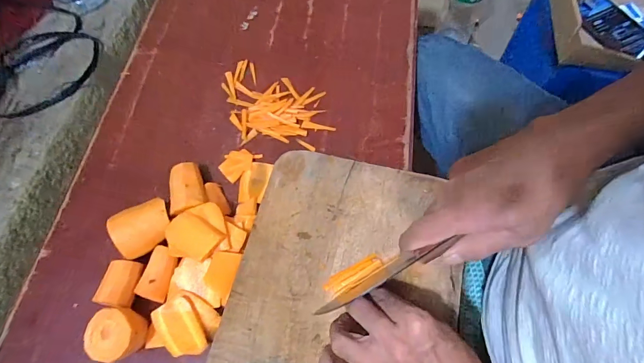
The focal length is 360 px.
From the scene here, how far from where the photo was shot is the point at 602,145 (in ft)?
0.86

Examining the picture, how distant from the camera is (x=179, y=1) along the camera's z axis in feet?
2.00

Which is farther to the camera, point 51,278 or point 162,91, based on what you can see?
point 162,91

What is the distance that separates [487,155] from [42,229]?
684 millimetres

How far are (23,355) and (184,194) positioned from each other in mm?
240

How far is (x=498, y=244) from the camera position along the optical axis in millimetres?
282

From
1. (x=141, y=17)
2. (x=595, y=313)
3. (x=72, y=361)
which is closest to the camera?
(x=595, y=313)

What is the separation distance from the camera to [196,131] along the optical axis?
0.51 meters

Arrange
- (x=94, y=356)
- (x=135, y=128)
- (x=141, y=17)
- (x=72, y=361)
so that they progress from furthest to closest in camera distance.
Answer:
(x=141, y=17) > (x=135, y=128) > (x=72, y=361) > (x=94, y=356)

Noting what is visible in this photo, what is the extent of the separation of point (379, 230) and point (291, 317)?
0.13 m

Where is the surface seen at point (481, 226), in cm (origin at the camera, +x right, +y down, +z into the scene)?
(12.3, 3.5, 27.7)

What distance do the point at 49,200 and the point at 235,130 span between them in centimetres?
37.8

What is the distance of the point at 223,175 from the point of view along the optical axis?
470mm

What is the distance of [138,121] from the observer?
0.52 m

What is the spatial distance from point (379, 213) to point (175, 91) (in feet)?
1.17

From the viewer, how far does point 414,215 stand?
405 millimetres

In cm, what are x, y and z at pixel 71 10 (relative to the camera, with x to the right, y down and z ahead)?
(-49.6, -33.8, 70.9)

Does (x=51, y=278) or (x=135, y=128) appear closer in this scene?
(x=51, y=278)

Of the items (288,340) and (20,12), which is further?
(20,12)

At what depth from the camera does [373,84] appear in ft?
1.72

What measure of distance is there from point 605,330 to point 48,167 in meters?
0.75

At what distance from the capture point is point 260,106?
504 mm

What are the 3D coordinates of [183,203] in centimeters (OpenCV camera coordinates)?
(-16.3, 2.6, 42.2)
